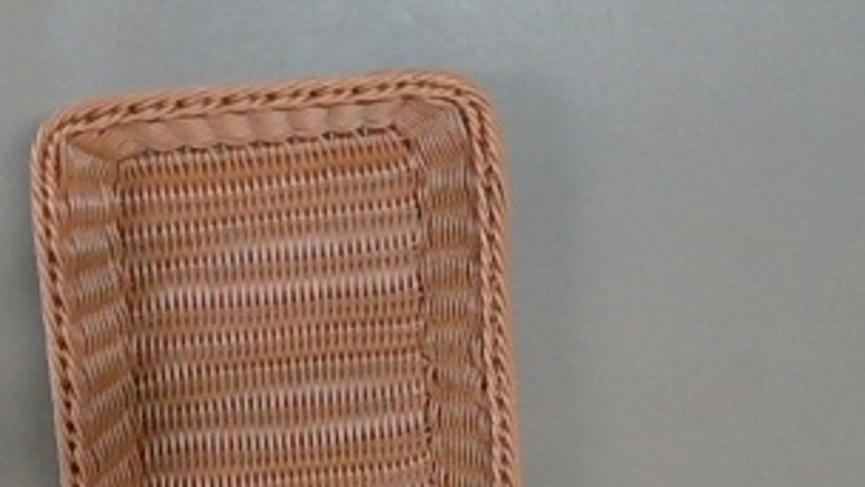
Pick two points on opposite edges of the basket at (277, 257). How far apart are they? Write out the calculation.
Real size ≈ 23.9 cm
Edge pixels: (59, 413), (510, 376)
Apparent size = √((510 − 59)² + (413 − 376)²) = 453 px
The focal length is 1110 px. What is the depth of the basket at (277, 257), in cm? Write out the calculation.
Distance from the camera = focal length × real size ÷ apparent size = 1110 × 23.9 ÷ 453 = 58.6 cm
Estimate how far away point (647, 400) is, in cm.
65.0
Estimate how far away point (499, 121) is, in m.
0.629
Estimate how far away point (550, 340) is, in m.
0.645
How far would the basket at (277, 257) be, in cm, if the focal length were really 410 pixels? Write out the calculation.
Distance from the camera = focal length × real size ÷ apparent size = 410 × 23.9 ÷ 453 = 21.6 cm
